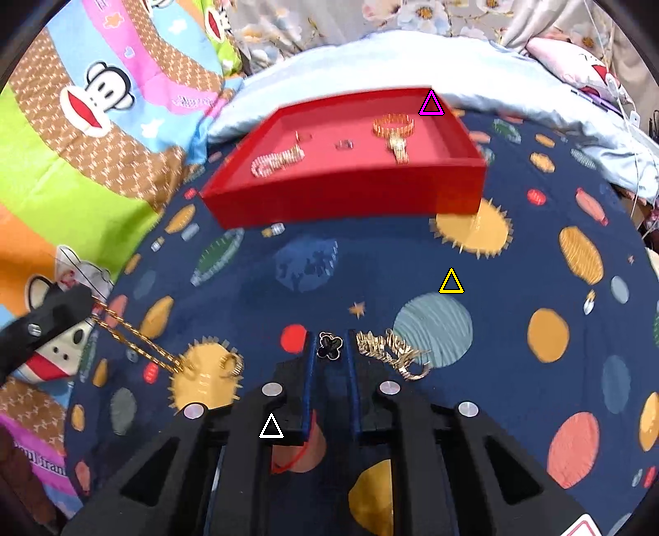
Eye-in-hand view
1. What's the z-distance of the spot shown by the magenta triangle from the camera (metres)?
It's roughly 0.281 meters from the lens.
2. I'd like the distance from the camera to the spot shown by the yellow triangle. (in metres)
The depth is 0.157 meters.
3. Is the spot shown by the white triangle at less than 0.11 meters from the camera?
yes
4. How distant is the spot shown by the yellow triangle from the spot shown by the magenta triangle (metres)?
Roughly 0.288 meters in a straight line.
